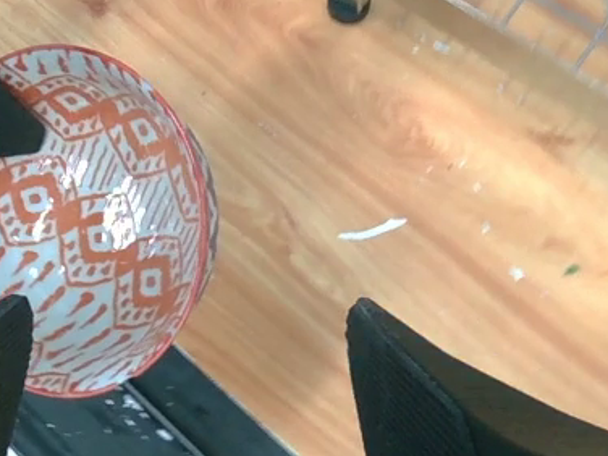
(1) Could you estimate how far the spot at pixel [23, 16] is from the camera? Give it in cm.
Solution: I'd say 39.8 cm.
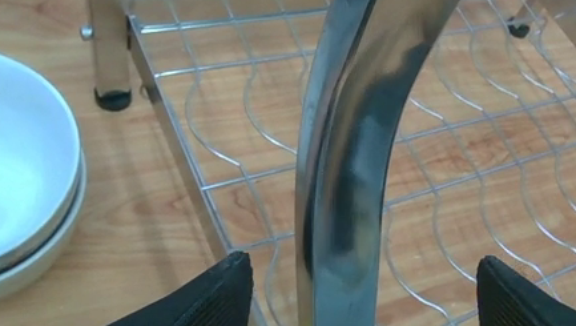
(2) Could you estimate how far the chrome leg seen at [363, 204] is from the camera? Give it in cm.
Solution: I'd say 12.6 cm.
